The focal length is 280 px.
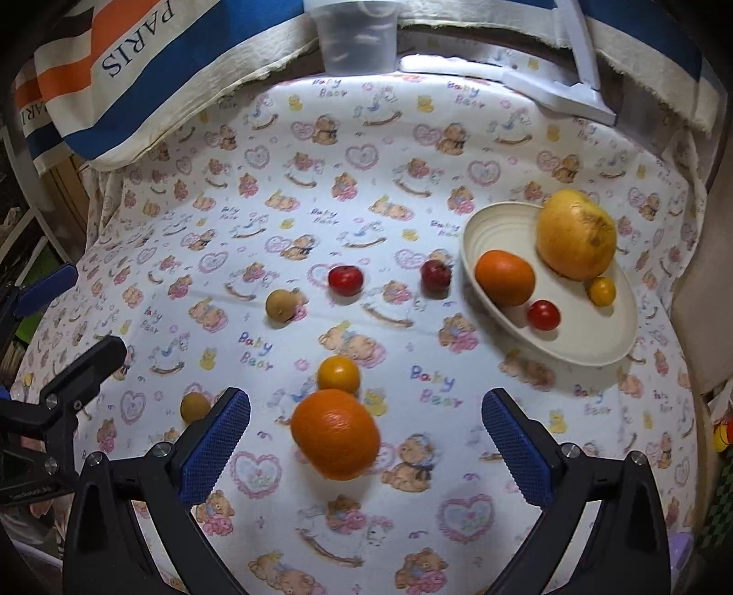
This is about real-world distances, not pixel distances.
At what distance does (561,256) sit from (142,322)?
40.0 centimetres

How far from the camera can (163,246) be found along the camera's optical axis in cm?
28.8

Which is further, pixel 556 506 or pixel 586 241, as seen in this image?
pixel 586 241

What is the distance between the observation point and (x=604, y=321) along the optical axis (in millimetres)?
191

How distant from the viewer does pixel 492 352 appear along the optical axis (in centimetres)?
18.9

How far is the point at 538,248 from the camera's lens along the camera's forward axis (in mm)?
231

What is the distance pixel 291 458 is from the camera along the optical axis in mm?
151

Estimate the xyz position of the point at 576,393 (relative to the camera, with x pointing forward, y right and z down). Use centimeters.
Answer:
(16.2, 15.8, 6.4)

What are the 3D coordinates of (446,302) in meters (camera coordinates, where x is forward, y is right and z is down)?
(0.217, 0.063, -0.005)

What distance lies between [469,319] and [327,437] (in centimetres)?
14.1

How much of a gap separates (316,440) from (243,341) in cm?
11.6

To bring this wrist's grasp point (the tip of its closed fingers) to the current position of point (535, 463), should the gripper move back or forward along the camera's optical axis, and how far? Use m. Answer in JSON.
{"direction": "back", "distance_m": 0.067}

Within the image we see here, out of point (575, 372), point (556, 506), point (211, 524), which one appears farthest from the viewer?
point (575, 372)

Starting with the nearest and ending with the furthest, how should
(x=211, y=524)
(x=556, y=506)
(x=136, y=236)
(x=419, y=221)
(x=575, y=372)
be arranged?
(x=556, y=506) < (x=211, y=524) < (x=575, y=372) < (x=419, y=221) < (x=136, y=236)

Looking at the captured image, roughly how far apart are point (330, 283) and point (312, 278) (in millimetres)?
29

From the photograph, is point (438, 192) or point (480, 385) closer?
point (480, 385)

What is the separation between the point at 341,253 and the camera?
0.836 feet

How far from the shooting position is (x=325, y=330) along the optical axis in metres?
0.206

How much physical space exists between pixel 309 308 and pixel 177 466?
0.553 feet

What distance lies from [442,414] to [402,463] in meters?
0.040

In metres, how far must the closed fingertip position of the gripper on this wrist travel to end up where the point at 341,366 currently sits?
0.036

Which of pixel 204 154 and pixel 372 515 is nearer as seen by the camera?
pixel 372 515

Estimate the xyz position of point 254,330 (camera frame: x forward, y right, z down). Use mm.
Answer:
(208, -88, 17)

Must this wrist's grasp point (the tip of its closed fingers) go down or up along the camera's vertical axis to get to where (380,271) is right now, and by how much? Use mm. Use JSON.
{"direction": "up", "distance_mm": 68}

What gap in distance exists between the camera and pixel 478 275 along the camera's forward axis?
193 millimetres

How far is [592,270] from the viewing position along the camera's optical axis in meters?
0.187

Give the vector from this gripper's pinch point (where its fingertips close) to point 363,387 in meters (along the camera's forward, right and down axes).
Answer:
(0.050, -0.003, 0.015)
